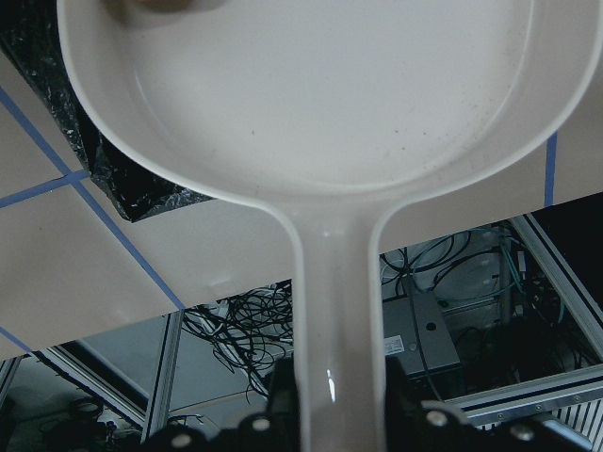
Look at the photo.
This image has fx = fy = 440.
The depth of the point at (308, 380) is 138 mm.
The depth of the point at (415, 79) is 201 mm.
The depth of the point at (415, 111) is 200 mm.
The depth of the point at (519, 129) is 176 mm.
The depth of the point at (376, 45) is 202 mm.
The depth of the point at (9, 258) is 501 mm.
